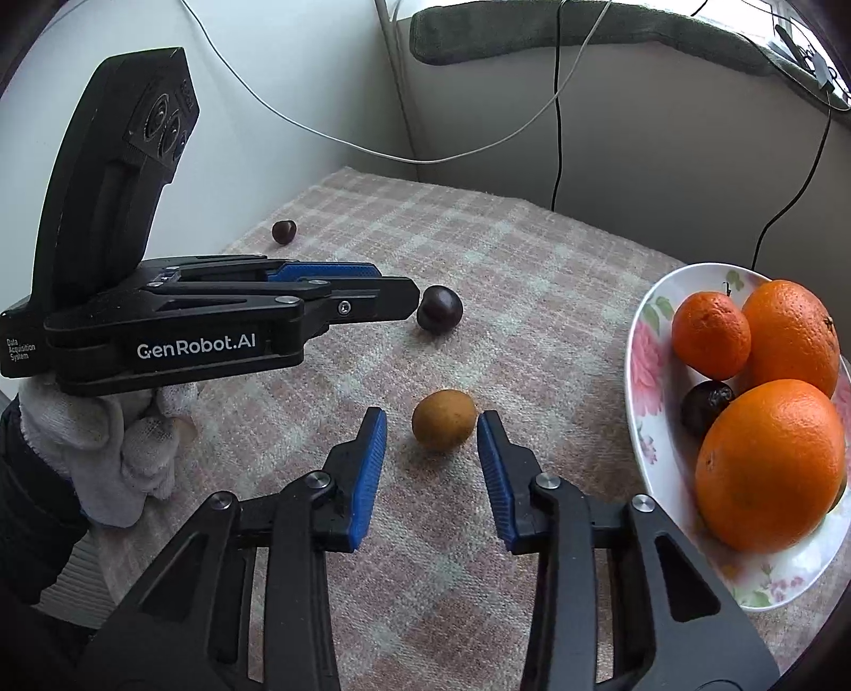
Tell me how wide the small brown round fruit @ (444, 416) is. Measure in inches. No need to be exact. Number only. 1
Checking: how far is the small brown round fruit @ (444, 416) from my camera right now? Measure in inches. No need to be exact. Number only. 5
How far does the camera sit from the dark fruit @ (441, 310)? Measure in inches. No need to be exact. Number only. 7
